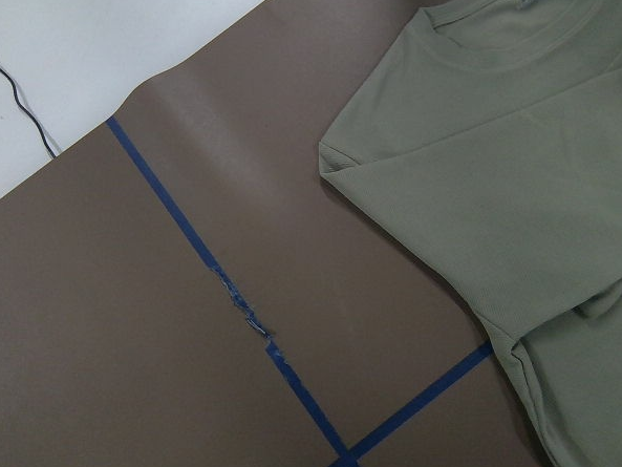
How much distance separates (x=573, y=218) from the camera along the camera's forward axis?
16.21 inches

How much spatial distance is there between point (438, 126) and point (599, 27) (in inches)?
6.98

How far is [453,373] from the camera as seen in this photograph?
40.2 cm

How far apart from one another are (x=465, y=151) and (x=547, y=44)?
13.2 cm

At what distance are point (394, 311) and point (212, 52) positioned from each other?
12.52 inches

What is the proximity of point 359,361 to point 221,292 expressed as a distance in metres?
0.14

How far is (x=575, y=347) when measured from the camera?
392 millimetres

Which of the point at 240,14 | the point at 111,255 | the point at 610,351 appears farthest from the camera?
the point at 240,14

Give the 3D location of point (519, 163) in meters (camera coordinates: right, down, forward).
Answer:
(0.185, -0.062, 0.431)

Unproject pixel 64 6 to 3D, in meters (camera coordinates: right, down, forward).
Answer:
(-0.342, -0.314, 0.674)

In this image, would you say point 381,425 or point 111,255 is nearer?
point 381,425

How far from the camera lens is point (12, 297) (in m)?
0.47

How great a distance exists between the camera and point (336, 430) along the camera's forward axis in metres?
0.40

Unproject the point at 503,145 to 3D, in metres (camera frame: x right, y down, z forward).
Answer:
(0.173, -0.079, 0.437)

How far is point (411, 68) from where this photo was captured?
0.47 m

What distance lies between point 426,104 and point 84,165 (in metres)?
0.34

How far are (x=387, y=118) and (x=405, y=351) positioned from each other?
0.702 ft

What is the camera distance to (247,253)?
0.45 meters

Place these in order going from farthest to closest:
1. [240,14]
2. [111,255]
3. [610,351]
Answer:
1. [240,14]
2. [111,255]
3. [610,351]

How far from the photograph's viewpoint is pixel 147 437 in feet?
1.39

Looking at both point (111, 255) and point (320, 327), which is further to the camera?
point (111, 255)

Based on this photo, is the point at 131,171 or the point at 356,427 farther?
the point at 131,171

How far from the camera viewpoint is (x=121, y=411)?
1.417 feet
